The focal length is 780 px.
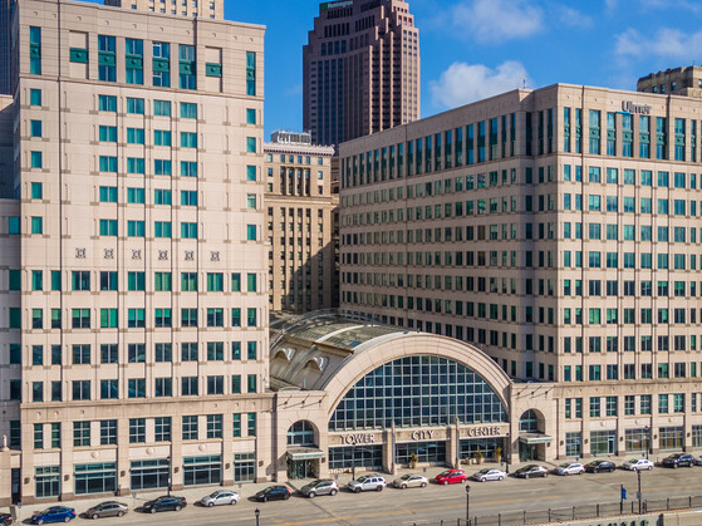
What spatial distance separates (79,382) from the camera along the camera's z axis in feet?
228

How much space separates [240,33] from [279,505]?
1787 inches

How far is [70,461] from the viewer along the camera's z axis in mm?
68734

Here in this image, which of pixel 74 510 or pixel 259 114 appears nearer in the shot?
pixel 74 510

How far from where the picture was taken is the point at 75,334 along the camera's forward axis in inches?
2748

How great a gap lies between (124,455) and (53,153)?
28.4m

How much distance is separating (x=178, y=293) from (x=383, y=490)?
27256 mm

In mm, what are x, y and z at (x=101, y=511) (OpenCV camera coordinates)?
(-20942, 20823, 64234)

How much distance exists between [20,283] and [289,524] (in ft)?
105

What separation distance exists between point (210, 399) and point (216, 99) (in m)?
29.2

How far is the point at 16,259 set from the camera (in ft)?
225

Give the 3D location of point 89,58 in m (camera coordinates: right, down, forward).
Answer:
(-24.37, -19.11, 70.37)

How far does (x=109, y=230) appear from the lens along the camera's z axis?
71329mm

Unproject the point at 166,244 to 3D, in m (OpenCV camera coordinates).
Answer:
(-17.74, -1.81, 73.41)

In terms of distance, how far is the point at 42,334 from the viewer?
6859cm

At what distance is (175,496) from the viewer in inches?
2714

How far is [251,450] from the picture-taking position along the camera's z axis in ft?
247

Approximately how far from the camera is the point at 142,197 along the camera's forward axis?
2857 inches

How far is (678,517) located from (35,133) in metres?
64.7
